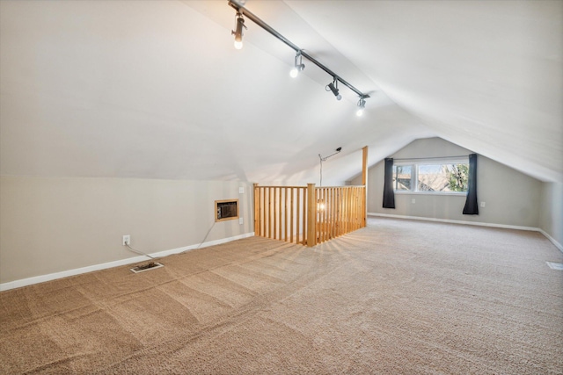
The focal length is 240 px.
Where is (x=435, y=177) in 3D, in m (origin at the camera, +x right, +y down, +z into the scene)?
(4.23, -0.27, 6.55)

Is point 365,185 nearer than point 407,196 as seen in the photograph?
Yes

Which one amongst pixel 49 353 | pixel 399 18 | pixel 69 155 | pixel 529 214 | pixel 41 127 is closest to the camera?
pixel 399 18

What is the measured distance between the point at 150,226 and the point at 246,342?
2348 millimetres

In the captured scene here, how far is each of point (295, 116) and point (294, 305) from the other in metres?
2.35

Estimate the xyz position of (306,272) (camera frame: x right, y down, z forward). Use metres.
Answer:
(0.29, 0.97, 2.71)

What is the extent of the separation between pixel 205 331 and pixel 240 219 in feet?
8.92

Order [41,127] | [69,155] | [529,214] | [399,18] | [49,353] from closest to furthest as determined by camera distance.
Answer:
[399,18] → [49,353] → [41,127] → [69,155] → [529,214]

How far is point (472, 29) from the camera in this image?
3.14 feet

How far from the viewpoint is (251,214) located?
14.9 ft

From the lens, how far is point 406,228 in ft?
17.5

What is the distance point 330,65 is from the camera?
2.51 m

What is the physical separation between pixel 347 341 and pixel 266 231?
306 cm

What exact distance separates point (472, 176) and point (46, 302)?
304 inches

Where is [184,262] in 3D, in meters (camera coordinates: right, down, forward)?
(-1.26, 0.97, 3.09)

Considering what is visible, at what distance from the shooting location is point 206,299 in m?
2.10

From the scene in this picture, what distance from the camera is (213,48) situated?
6.48 ft

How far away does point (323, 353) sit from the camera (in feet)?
4.77

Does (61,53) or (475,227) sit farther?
(475,227)

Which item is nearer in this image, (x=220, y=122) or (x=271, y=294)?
(x=271, y=294)

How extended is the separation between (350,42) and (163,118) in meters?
1.86

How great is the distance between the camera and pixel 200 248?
146 inches

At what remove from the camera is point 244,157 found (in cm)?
366
